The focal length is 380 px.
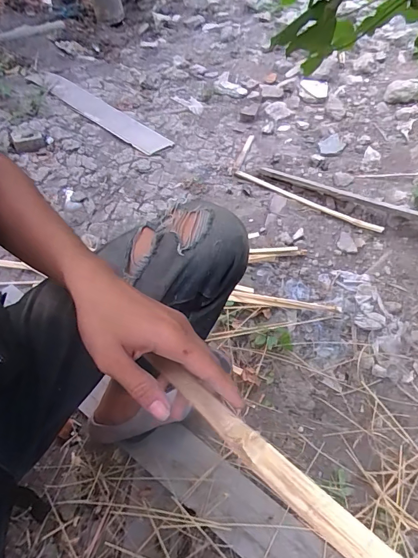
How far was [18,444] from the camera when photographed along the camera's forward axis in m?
0.469

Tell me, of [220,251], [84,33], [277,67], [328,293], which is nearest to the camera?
[220,251]

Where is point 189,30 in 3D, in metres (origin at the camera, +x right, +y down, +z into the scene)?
(-0.096, -1.231, 1.897)

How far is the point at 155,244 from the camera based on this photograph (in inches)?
18.51

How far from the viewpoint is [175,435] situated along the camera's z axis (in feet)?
2.536

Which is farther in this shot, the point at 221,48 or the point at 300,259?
the point at 221,48

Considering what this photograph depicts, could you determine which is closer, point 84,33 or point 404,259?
point 404,259

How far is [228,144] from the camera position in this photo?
4.474 ft

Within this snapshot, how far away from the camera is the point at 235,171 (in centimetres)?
128.0

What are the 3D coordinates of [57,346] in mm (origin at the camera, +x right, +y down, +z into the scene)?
(-198, 88, 499)

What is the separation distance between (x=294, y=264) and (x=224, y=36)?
133.4 centimetres

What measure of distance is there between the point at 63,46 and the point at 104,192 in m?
1.218

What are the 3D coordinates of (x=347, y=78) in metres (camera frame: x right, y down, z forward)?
(0.542, -0.785, 1.498)

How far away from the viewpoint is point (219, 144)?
4.479 feet

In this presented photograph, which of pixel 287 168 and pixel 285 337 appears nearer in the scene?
pixel 285 337

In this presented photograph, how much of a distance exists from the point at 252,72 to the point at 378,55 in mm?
517

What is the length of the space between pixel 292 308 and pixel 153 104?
103.8 centimetres

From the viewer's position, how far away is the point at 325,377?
2.796 feet

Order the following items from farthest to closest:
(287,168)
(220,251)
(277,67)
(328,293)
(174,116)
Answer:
(277,67) → (174,116) → (287,168) → (328,293) → (220,251)

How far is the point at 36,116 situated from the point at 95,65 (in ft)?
1.730

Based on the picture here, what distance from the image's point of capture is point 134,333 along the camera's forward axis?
12.12 inches

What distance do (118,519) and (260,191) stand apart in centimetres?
94.0

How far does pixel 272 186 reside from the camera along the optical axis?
121.5 centimetres
